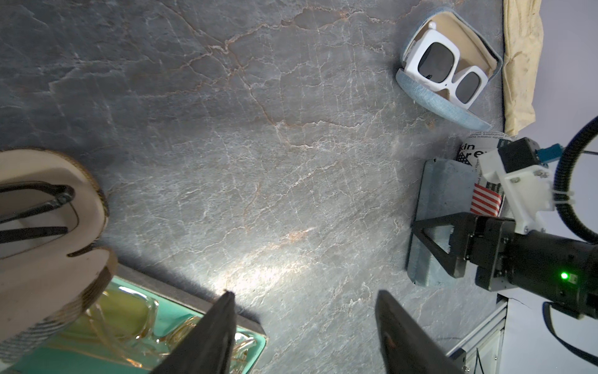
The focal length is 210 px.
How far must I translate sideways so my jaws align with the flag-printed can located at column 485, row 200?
0.250 meters right to line up with the flag-printed can located at column 485, row 200.

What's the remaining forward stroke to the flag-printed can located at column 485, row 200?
Approx. 0.182 meters.

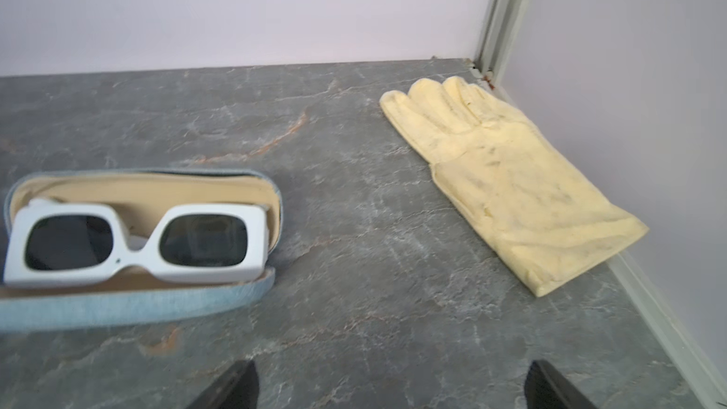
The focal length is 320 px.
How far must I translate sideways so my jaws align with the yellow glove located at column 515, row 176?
0.112 meters right to line up with the yellow glove located at column 515, row 176.

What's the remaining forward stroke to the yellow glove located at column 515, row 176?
Approx. 0.201 meters.

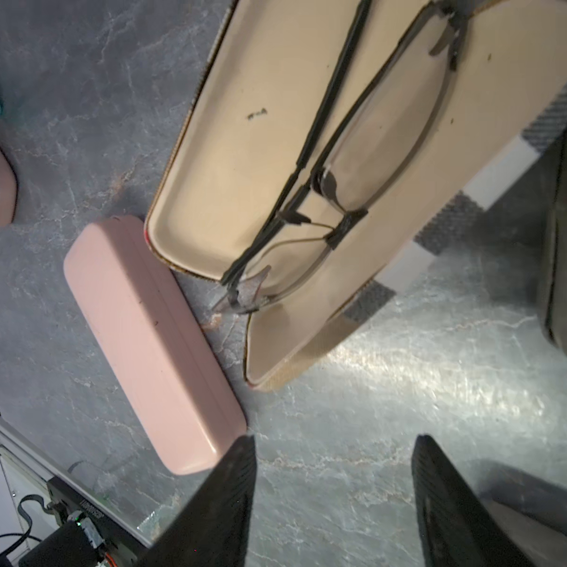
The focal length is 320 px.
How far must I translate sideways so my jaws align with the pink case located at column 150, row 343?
0.109 meters left to line up with the pink case located at column 150, row 343.

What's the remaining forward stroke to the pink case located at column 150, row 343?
Approx. 0.091 meters.

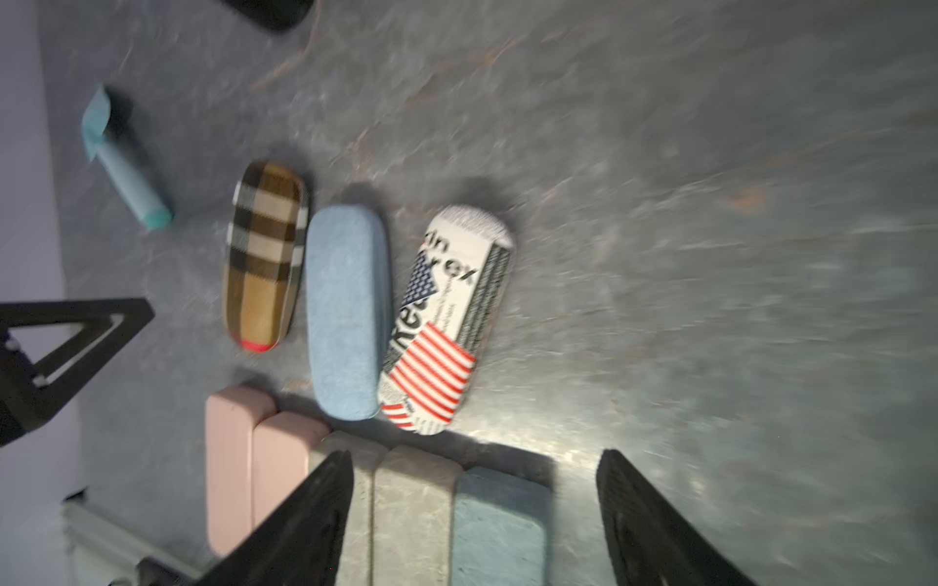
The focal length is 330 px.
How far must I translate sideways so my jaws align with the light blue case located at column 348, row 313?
0.094 meters left to line up with the light blue case located at column 348, row 313.

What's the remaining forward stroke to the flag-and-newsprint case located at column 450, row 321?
Approx. 0.117 meters.

